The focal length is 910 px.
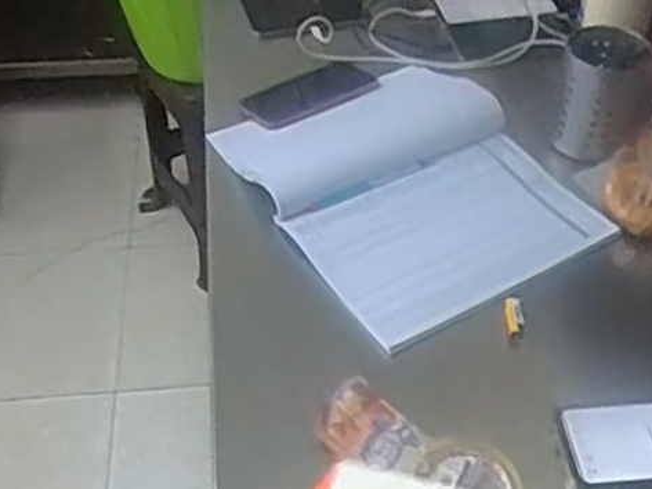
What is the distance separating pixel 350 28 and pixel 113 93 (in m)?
0.970

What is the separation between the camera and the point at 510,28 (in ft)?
3.992

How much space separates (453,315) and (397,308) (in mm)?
54

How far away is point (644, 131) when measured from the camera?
984 mm

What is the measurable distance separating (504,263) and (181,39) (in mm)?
761

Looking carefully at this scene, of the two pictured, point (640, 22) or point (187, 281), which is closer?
point (640, 22)

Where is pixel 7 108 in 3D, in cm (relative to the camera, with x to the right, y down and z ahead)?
(-68.0, -29.1, 195.6)

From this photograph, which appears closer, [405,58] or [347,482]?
[347,482]

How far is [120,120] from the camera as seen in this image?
2030 millimetres

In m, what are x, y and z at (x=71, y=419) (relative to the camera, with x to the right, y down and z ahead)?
(-0.446, 0.306, 1.600)

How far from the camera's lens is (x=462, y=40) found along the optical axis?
1.226 metres

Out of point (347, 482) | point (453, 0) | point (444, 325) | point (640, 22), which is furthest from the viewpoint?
point (453, 0)

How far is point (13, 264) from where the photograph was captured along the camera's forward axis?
177.2 centimetres

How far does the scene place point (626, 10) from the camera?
3.380ft

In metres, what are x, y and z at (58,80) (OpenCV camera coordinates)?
(-0.579, -0.355, 1.981)

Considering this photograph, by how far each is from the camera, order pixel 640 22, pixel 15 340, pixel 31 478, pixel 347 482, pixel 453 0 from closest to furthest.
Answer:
pixel 347 482 < pixel 640 22 < pixel 453 0 < pixel 31 478 < pixel 15 340

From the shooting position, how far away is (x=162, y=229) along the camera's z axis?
1895mm

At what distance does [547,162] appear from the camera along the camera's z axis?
40.82 inches

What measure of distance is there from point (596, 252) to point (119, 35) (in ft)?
4.402

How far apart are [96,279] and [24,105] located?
467 mm

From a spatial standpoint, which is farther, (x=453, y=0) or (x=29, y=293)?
(x=29, y=293)

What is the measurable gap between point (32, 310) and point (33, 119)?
1.542 feet

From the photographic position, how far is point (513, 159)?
1.005 meters
